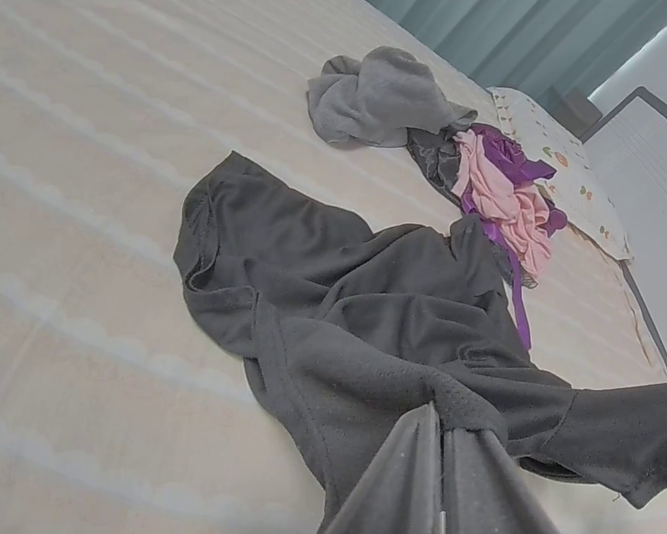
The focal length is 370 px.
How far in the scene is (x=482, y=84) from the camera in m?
1.487

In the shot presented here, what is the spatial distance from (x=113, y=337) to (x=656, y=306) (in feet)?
3.321

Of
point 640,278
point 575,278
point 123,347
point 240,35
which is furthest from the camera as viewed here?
point 640,278

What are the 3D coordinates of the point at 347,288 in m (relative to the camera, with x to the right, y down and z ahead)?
(0.011, 0.019, 0.318)

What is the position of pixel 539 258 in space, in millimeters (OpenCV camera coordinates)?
(327, -9, 524)

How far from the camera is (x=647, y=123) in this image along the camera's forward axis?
2.887 feet

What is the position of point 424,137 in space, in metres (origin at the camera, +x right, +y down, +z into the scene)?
(0.141, -0.210, 0.557)

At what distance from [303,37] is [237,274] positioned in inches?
21.33

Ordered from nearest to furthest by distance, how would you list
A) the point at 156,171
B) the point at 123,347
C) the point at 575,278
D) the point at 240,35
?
the point at 123,347, the point at 156,171, the point at 240,35, the point at 575,278

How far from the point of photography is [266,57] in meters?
0.504

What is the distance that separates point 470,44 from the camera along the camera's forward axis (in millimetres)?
1361

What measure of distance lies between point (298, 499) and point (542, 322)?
0.416 meters

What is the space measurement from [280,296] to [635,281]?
0.936 metres

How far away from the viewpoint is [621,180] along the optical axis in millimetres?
914

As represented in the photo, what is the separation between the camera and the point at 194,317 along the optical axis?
0.262 m

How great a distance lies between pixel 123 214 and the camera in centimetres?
27.5

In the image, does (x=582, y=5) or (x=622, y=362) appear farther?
(x=582, y=5)

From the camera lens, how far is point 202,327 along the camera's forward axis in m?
0.261

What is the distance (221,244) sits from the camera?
0.303 metres

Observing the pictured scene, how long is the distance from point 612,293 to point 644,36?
54.22 inches

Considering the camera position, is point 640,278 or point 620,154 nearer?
point 640,278

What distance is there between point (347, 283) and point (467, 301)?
0.544ft

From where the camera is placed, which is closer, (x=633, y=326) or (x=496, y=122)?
(x=633, y=326)
